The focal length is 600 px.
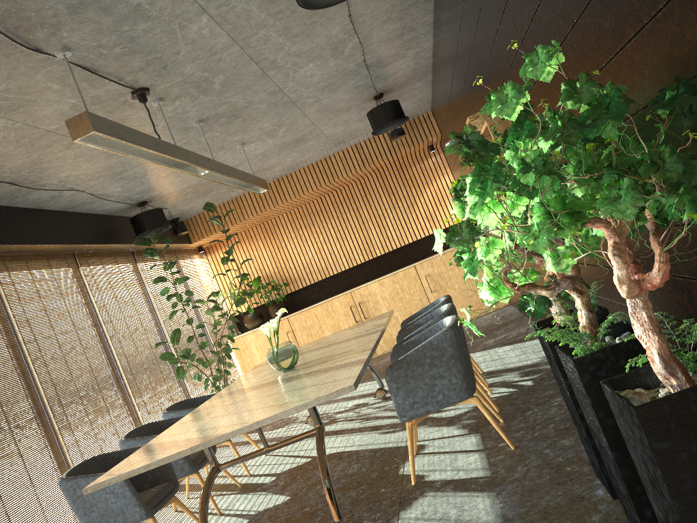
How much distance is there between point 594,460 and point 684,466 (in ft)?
5.05

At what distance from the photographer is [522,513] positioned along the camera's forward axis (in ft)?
10.5

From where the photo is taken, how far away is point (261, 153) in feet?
26.9

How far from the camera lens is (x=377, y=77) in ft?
22.8

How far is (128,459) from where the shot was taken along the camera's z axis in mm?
4126

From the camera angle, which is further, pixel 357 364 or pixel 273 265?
pixel 273 265

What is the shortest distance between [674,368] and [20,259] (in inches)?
252

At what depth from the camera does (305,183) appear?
33.8 feet

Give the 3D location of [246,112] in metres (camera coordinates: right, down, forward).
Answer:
(-1.06, -1.56, 6.29)

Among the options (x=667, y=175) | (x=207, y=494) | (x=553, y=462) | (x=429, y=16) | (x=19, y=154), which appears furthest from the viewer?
(x=429, y=16)

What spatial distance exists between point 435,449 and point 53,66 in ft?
12.6

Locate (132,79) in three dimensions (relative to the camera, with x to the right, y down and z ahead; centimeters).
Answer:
(-162, -137, 453)

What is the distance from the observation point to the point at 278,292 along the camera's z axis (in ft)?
36.6

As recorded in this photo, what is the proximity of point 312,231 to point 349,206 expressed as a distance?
83 centimetres

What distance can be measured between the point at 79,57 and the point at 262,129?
3263 millimetres

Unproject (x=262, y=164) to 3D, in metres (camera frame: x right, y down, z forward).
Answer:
(-1.26, -1.42, 8.81)

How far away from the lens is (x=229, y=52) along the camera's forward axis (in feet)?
15.6

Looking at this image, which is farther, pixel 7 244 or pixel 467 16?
pixel 7 244

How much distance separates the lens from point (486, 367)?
6.65 metres

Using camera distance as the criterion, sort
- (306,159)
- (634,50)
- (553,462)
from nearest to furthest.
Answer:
(634,50) → (553,462) → (306,159)

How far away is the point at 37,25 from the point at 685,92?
3329 millimetres

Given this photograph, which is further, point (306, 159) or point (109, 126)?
point (306, 159)

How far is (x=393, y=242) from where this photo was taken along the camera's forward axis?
1115 centimetres
